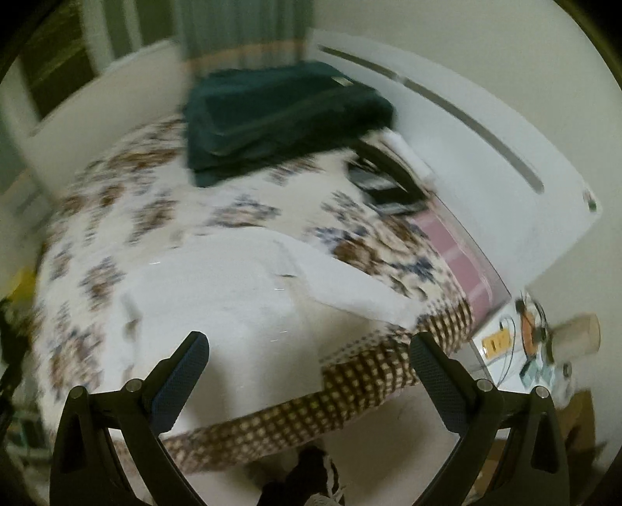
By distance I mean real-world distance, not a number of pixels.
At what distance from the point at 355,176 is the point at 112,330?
0.975m

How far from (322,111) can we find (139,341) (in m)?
0.946

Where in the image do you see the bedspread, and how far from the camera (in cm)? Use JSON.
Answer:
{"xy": [117, 218], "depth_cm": 72.2}

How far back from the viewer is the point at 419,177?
74.2 cm

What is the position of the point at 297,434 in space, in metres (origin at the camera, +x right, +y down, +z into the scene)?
(-0.030, 0.402, 0.443)

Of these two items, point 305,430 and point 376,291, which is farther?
point 376,291

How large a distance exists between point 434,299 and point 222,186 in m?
0.798

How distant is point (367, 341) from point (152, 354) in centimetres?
55.8

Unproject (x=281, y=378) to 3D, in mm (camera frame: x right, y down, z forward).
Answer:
(-66, 267, 491)

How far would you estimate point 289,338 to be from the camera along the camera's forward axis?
0.537 m

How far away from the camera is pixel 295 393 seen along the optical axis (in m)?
0.476

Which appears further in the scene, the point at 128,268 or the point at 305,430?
the point at 128,268

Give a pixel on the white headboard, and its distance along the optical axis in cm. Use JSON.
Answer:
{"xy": [467, 129], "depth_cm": 60.7}

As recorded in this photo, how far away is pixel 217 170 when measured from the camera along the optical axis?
0.770m

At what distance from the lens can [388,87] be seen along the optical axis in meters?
0.829

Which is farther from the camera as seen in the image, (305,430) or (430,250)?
(430,250)

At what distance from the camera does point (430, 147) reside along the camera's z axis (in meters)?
0.792

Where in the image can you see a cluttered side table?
(537, 343)

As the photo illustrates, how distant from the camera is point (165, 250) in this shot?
65.8cm

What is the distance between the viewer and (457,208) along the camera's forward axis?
0.784 metres
